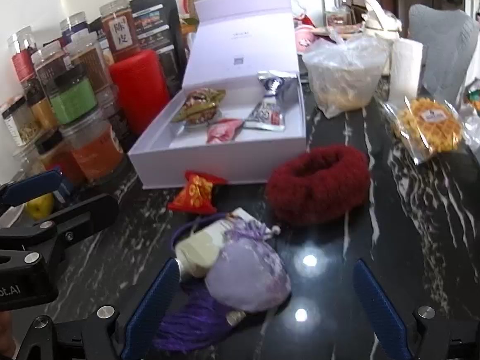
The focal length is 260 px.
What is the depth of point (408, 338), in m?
0.062
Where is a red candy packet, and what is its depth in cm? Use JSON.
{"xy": [194, 199], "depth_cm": 26.1}
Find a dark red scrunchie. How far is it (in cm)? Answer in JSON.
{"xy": [325, 182], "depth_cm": 22.1}
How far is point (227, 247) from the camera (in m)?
0.192
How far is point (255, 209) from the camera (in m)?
0.273
